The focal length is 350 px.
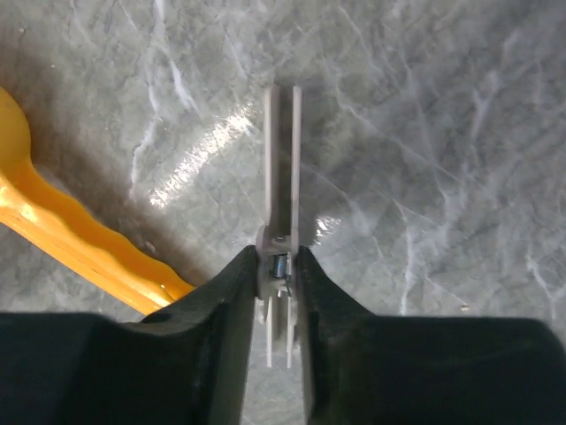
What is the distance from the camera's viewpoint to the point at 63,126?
17.9 cm

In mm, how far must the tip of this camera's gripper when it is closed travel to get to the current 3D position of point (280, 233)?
31

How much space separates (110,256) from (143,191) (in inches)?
1.46

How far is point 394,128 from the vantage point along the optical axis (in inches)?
5.95

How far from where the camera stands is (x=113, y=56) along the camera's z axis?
16.0cm

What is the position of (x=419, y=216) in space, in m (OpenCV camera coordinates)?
(0.062, 0.003, 0.165)

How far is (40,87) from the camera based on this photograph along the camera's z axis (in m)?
0.172

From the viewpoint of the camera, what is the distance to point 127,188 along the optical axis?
0.187 m

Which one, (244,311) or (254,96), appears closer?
(244,311)

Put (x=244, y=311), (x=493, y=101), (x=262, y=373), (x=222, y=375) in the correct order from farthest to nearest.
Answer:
(x=262, y=373) > (x=493, y=101) > (x=244, y=311) > (x=222, y=375)

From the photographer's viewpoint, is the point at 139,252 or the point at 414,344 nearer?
the point at 414,344

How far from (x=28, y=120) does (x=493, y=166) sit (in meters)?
0.230

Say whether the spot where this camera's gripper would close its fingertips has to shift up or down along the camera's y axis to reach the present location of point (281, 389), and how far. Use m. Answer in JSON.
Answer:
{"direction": "down", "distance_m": 0.099}

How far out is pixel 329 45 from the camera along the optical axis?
143 millimetres

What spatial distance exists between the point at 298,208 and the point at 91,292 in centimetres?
15.2

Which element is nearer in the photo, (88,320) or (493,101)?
(88,320)

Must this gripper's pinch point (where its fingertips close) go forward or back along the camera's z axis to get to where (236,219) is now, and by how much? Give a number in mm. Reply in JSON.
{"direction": "forward", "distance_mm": 33}

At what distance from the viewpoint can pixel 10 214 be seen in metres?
0.162

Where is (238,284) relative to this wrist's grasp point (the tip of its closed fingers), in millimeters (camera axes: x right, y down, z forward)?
(-10, 3, -46)

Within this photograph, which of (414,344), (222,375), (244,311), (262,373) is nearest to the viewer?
(414,344)

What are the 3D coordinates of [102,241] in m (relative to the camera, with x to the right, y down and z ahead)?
(-0.095, 0.016, 0.175)

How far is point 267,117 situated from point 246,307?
84 millimetres

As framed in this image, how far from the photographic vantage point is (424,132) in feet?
0.491

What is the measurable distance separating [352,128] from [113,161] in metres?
0.124

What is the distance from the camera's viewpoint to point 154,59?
0.516ft

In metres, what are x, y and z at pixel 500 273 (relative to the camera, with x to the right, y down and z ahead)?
(0.103, 0.031, 0.169)

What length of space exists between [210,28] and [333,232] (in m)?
0.109
